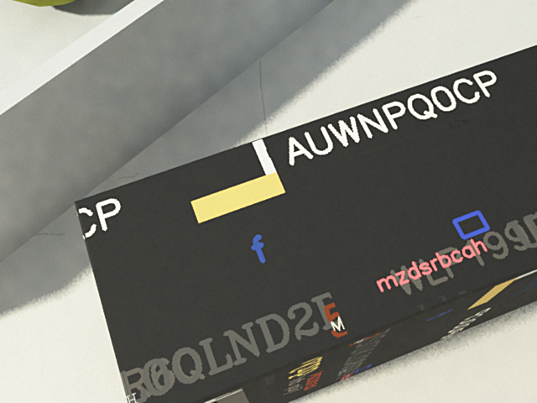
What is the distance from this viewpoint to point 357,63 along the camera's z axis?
0.294 m

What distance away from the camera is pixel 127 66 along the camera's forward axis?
22.6 cm

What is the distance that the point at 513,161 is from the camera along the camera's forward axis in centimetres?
16.4

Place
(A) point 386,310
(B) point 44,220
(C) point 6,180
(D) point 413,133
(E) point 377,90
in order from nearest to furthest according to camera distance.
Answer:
(A) point 386,310
(D) point 413,133
(C) point 6,180
(B) point 44,220
(E) point 377,90

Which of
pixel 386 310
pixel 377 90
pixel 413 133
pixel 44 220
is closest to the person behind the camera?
pixel 386 310

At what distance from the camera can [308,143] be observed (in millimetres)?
168

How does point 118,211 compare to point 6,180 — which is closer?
point 118,211

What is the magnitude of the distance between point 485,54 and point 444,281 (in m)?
0.186

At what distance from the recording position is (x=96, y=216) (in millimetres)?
159

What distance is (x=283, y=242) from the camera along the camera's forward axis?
0.508 feet

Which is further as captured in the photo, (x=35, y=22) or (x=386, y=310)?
(x=35, y=22)

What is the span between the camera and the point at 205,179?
0.536 ft

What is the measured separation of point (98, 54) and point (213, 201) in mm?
86

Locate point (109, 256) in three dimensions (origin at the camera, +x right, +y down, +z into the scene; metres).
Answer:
(-0.043, 0.015, 0.154)

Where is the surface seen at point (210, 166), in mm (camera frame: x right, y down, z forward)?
(-17, -10, 165)

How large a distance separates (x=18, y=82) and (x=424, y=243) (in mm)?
146

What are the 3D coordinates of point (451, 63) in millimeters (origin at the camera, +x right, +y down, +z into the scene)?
(93, -70, 293)

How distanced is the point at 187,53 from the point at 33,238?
10.7 centimetres

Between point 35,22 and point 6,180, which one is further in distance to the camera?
point 35,22

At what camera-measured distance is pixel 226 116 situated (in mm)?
282

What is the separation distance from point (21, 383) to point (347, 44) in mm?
219

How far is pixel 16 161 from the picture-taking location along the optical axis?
0.708 ft
